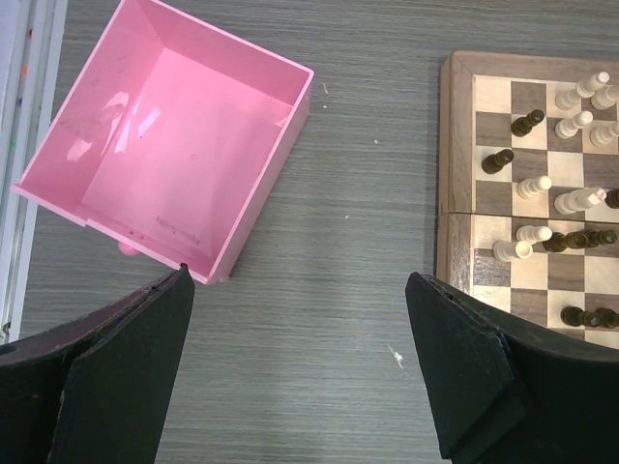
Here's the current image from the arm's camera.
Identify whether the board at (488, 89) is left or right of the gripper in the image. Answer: Going by the photo, right.
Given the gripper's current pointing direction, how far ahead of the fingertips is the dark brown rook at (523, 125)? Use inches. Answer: Roughly 7.0 in ahead of the tips.
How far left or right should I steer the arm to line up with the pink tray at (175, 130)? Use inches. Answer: That's 4.4 in left.
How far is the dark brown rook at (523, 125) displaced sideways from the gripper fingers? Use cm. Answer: Best guess: 17.7 cm right.
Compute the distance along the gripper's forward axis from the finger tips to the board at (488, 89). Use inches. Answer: Roughly 8.5 in.
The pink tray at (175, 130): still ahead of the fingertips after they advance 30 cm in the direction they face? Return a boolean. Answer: False
